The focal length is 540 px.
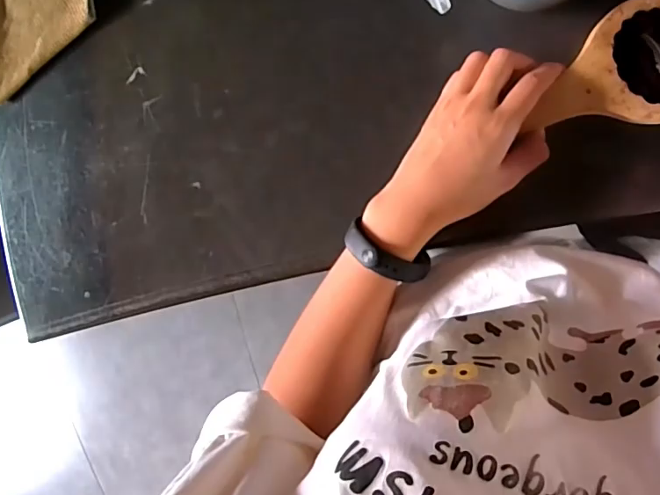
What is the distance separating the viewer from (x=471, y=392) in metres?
0.230

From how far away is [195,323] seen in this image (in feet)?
4.878

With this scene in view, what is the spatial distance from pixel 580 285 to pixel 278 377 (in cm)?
21.7

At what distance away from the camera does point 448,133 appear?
0.342m

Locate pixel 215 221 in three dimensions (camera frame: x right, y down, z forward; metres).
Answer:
(-0.097, -0.023, 0.447)

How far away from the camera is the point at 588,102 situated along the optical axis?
1.104 ft

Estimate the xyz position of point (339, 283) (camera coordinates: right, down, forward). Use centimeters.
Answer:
(0.7, 2.4, 36.6)

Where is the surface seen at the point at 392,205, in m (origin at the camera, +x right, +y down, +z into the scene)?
(0.040, -0.027, 0.350)

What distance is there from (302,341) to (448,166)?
15.3cm

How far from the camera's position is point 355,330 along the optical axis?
0.366 m

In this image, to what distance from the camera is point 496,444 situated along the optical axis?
0.207 m

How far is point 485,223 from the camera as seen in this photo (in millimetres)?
441

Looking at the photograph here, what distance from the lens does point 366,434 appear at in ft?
0.761

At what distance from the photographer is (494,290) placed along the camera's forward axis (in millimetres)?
352
